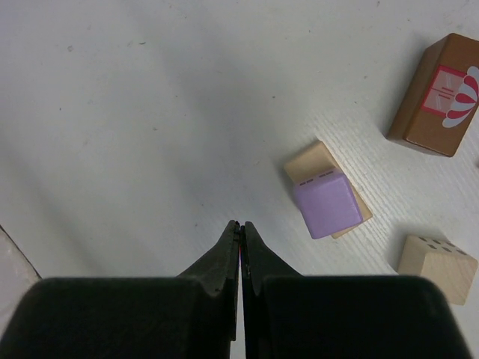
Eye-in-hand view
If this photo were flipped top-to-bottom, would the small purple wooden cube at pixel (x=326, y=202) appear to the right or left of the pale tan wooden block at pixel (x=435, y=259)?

left

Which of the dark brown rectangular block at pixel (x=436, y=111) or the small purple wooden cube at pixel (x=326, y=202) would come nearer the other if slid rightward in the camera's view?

the small purple wooden cube

